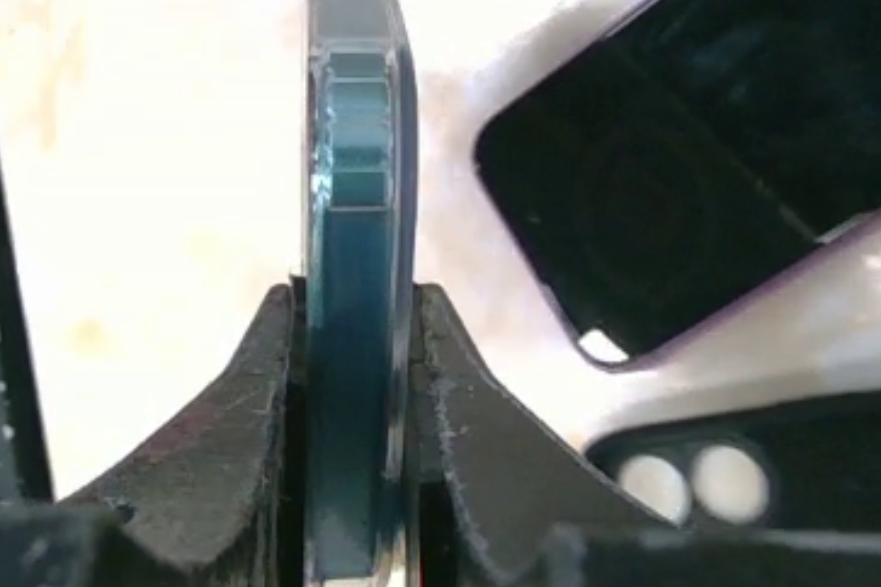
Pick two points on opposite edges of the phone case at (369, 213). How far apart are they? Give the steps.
Actual size ~ 1.0 cm
Edge pixels: (305, 213), (412, 214)
Size in the image = sqrt((412 - 305)**2 + (214 - 213)**2) = 107 px
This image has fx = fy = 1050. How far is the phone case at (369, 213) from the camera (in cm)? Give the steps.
Depth = focal length * actual size / size in the image = 1050 * 1.0 / 107 = 9.8 cm
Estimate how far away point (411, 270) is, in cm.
10.9
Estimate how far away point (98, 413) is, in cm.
33.6
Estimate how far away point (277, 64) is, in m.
0.315
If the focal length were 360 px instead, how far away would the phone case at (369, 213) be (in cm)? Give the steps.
Depth = focal length * actual size / size in the image = 360 * 1.0 / 107 = 3.4 cm
